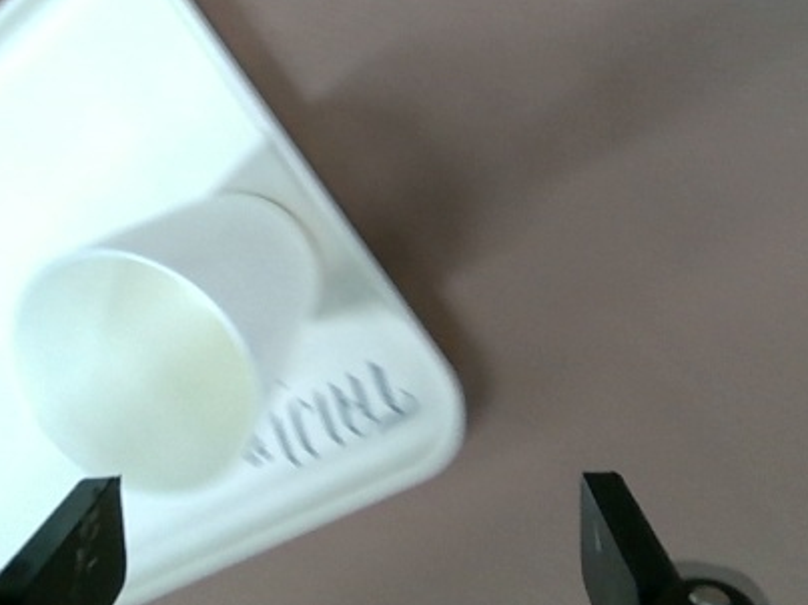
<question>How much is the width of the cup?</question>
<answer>9.2 cm</answer>
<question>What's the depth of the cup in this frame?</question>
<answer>21.4 cm</answer>
